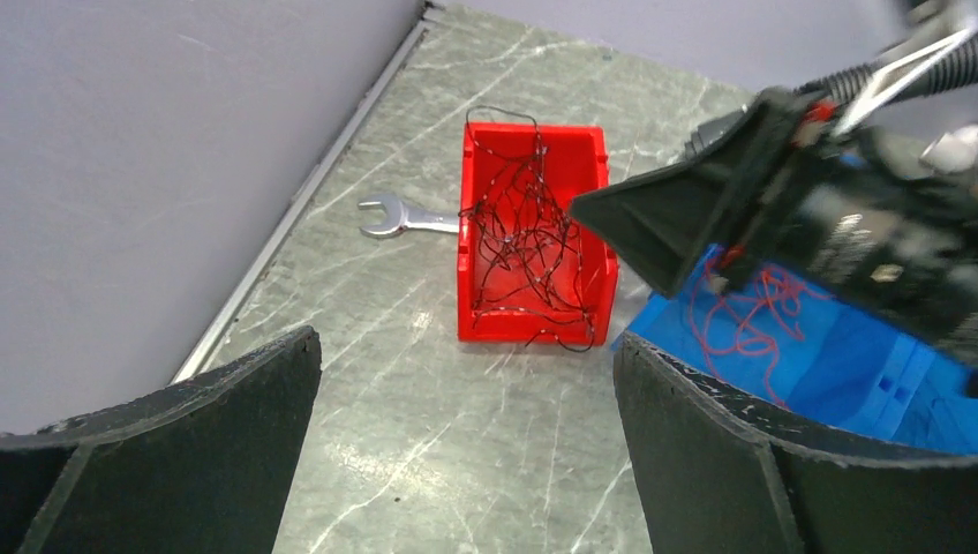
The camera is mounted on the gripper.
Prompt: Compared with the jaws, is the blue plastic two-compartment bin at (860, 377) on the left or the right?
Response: Right.

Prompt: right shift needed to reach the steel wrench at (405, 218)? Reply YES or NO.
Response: NO.

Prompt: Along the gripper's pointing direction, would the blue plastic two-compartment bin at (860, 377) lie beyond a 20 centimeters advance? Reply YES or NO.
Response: NO.

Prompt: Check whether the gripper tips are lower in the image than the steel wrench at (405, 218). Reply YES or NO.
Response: YES.

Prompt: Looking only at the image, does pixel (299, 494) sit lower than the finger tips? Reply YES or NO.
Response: YES.

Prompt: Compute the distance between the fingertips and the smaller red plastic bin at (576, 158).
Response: About 33.2 centimeters.

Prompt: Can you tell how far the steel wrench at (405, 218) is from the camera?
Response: About 47.5 centimeters.

